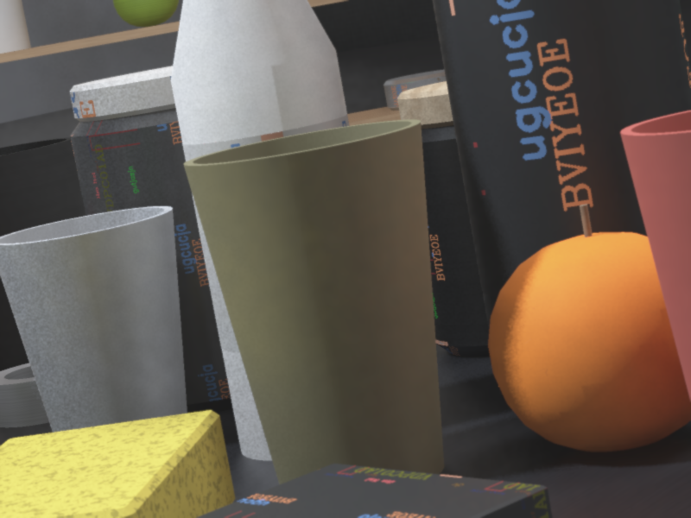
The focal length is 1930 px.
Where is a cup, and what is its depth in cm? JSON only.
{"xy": [330, 293], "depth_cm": 59.5}
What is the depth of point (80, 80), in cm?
449.4
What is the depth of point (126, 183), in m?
0.771
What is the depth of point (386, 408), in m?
0.607
